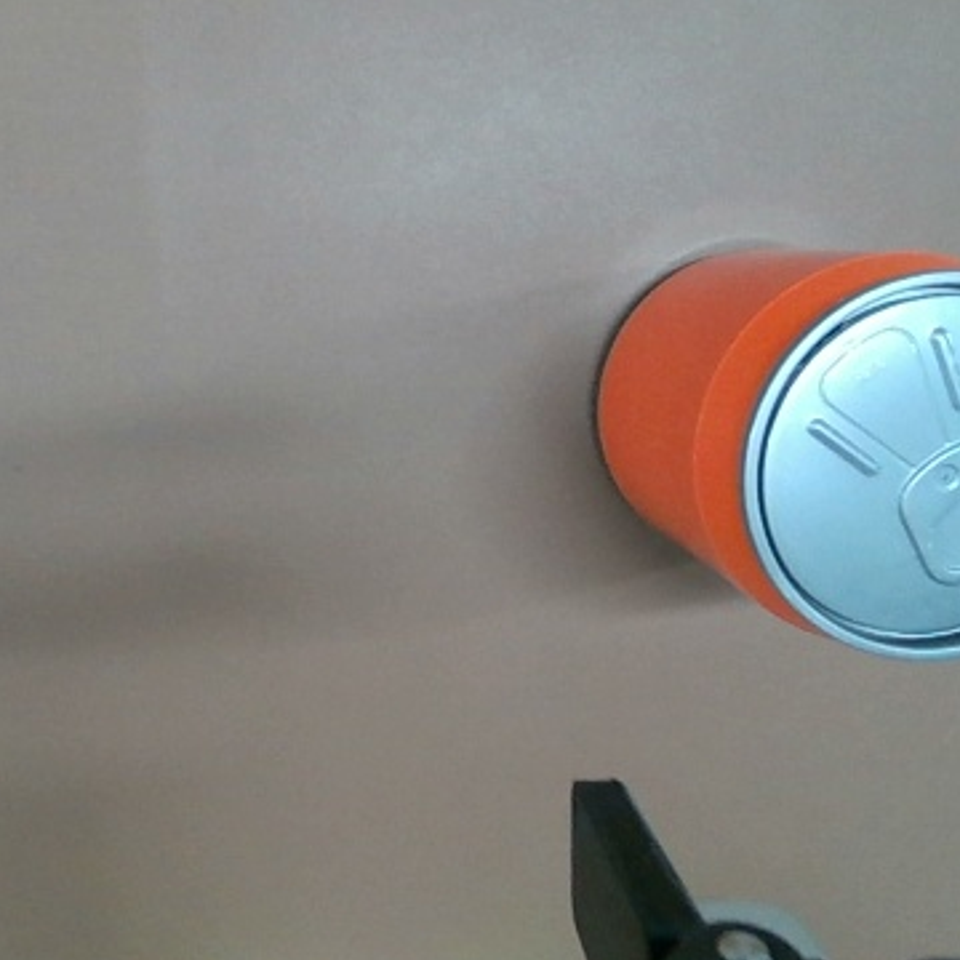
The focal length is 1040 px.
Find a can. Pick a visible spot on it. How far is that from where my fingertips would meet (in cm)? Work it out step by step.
Where the fingertips would meet: pixel (269, 798), depth ≈ 16.4 cm
Can: pixel (892, 438), depth ≈ 42.3 cm
Ahead = object depth − fingertip depth = 42.3 − 16.4 = 25.9 cm
Right of the fingertips ≈ 23.9 cm
Down from the fingertips ≈ -5.3 cm
Straight-line distance = √(ahead² + right² + down²) = √(25.9² + 23.9² + (-5.3)²) = 35.6 cm
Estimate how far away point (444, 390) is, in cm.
62.4
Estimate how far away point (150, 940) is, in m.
0.686
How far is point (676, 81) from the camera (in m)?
0.594
